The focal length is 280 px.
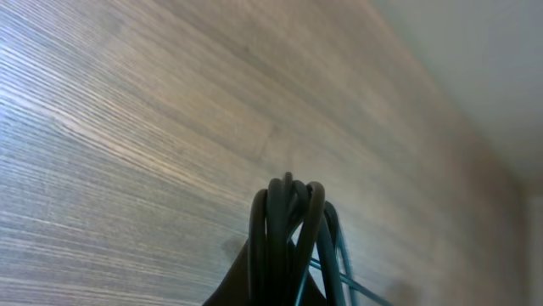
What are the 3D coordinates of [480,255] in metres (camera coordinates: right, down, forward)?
(0.424, 0.206, 0.553)

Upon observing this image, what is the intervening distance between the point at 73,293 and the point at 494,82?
26.96 inches

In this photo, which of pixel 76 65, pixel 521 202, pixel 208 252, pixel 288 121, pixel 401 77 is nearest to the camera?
pixel 76 65

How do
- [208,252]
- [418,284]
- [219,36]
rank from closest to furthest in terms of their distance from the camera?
1. [208,252]
2. [219,36]
3. [418,284]

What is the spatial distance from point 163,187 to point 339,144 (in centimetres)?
21.8

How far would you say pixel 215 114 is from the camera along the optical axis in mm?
256

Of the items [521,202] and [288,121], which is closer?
[288,121]

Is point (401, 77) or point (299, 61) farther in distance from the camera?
point (401, 77)

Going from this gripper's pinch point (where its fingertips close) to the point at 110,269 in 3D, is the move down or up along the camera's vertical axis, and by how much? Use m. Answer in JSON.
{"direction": "down", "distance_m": 0.049}

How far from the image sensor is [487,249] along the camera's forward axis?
22.66 inches

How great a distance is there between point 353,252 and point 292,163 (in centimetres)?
14.2

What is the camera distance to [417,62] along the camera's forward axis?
1.604ft

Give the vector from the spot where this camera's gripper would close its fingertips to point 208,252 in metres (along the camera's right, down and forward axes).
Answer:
(-0.054, 0.052, 0.142)

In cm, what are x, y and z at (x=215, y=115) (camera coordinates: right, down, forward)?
(-5.3, -3.6, 25.6)

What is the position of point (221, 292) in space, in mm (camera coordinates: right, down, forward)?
(-11, 30, 59)

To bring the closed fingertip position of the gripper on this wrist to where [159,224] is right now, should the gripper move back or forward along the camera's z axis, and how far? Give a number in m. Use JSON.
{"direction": "forward", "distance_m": 0.123}

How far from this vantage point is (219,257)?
243 mm

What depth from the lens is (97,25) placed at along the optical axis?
20.8 centimetres

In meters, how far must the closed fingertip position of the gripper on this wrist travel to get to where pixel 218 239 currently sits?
0.162

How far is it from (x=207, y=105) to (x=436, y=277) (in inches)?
17.97

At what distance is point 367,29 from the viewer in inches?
16.25

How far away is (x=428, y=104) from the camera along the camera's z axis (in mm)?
497

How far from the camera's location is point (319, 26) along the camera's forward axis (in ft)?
1.157

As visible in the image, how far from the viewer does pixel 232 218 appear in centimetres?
25.4

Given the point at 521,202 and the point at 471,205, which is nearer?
the point at 471,205

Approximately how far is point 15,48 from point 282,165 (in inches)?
8.97

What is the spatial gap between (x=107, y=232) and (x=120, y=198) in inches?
0.99
